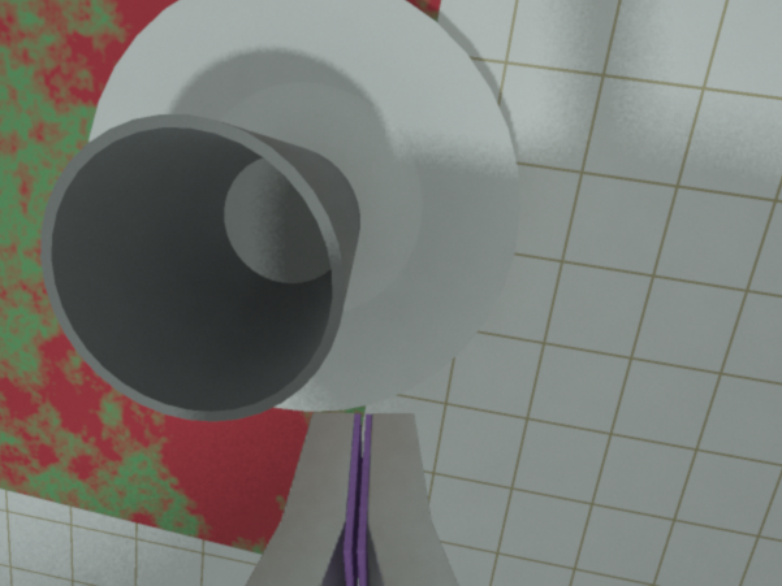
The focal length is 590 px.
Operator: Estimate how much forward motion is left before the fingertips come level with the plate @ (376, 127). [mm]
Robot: 136 millimeters more.
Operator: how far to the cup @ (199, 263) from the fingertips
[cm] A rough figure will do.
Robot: Around 12 centimeters to the cup @ (199, 263).
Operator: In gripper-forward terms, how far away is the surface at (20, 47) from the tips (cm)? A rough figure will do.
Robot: 17 centimeters.
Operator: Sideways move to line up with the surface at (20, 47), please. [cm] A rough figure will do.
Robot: Roughly 14 centimeters left.
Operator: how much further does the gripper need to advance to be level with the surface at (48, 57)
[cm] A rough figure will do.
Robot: 16 centimeters from the fingertips.
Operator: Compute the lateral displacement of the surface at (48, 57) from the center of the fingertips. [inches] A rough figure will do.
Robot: My estimate is 5 inches left.
